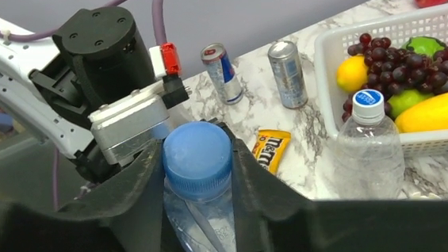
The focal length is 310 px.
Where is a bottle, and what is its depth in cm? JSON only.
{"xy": [369, 166], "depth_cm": 35.6}
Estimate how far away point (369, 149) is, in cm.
34.3
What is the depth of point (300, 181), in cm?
51.4
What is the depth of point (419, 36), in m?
0.546
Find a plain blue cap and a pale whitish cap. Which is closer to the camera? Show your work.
Plain blue cap: pixel (197, 149), depth ≈ 13.4 cm
Pale whitish cap: pixel (367, 112), depth ≈ 32.1 cm
Compare the depths: 13.4 < 32.1
Closer to the camera: plain blue cap
